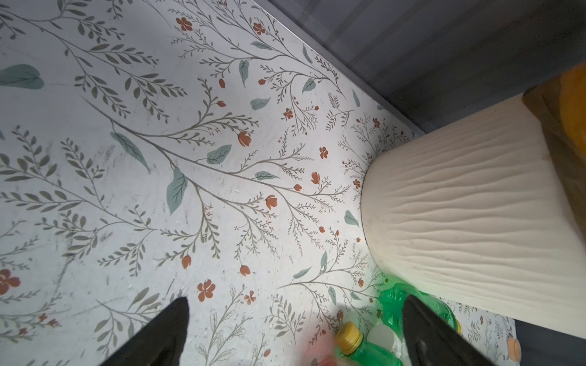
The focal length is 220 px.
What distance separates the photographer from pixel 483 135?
8.49 inches

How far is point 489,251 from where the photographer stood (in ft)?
0.642

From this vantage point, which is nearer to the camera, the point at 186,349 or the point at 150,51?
the point at 186,349

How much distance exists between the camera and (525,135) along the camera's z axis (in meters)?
0.182

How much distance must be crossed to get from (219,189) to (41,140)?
0.435ft

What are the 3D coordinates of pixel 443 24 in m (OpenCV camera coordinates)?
(0.216, -0.213, 0.311)

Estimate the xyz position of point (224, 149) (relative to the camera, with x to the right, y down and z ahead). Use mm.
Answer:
(-74, -33, 234)

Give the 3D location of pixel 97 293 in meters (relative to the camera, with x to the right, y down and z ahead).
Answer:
(-0.148, 0.078, 0.163)

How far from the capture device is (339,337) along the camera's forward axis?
25.5cm

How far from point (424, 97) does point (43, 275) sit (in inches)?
22.39

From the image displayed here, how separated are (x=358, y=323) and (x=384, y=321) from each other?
0.039m

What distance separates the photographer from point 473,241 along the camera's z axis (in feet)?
0.674

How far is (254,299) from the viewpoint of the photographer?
0.735ft

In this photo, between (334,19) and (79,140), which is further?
(334,19)

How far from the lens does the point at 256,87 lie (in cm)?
26.8

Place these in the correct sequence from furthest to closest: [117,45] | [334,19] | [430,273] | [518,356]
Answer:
[518,356] → [334,19] → [430,273] → [117,45]

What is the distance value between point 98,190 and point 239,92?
0.161 m

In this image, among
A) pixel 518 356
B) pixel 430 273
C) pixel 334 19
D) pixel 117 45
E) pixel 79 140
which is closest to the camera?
pixel 79 140

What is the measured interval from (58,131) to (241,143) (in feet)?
0.473

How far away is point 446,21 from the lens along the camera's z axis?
1.007 ft

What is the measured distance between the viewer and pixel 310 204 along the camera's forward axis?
28.3 centimetres

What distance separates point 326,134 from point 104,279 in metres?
0.281

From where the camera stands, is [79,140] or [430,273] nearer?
[79,140]
